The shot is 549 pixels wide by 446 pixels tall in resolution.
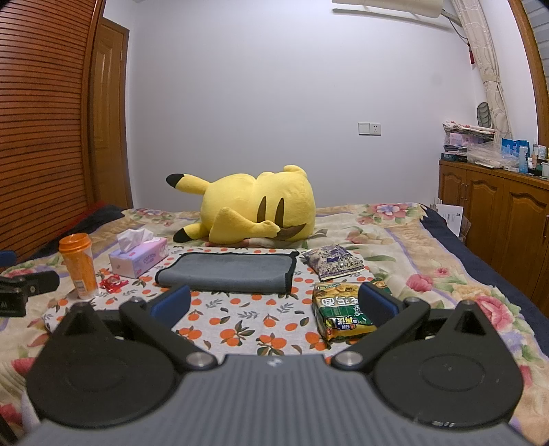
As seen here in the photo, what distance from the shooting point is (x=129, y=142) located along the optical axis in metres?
1.862

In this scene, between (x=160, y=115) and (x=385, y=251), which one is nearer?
(x=385, y=251)

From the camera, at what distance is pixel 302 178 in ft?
2.657

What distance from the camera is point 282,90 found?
1.637 metres

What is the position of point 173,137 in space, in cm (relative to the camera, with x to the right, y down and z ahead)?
(-81.5, -70.1, 181.4)

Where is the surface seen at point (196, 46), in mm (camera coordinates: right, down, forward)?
(-633, -1416, 1577)

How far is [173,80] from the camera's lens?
1673 millimetres

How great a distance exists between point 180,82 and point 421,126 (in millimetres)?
1886

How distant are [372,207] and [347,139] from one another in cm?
81.0

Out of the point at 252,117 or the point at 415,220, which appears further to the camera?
the point at 252,117

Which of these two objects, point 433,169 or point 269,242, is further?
point 433,169

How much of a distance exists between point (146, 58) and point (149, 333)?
2399mm

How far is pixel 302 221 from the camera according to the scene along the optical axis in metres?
0.779

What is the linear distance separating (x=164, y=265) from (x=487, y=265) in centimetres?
91.9

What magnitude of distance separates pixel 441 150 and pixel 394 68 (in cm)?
71.8

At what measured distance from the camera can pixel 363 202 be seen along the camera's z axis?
180.7 centimetres

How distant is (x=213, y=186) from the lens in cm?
82.4

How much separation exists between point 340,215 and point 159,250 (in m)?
0.711

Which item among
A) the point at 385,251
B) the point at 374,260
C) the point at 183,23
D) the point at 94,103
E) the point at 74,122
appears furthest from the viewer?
the point at 183,23

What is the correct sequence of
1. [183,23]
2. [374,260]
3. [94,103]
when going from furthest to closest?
[183,23], [94,103], [374,260]

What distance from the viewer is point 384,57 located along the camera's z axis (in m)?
1.466

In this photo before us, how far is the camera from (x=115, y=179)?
1.734 metres

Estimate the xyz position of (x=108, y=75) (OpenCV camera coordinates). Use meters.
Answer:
(-1.350, -1.209, 1.448)
